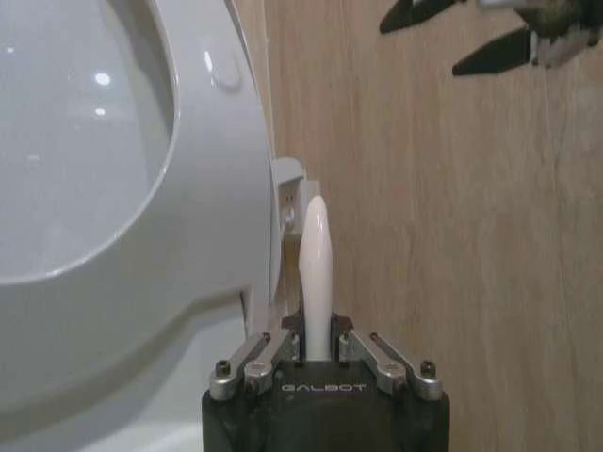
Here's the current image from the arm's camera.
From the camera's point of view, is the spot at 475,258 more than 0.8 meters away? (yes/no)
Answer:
No
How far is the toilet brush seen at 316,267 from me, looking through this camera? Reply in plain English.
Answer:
It's roughly 0.185 meters from the lens.
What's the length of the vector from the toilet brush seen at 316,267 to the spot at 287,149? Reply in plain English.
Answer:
roughly 0.560 meters
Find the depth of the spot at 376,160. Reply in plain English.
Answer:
About 0.538 meters.
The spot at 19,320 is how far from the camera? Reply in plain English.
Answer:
Roughly 0.185 meters.
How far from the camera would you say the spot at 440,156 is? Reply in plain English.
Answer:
Around 0.451 meters.
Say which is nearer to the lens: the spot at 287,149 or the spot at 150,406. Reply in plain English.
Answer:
The spot at 150,406 is closest.
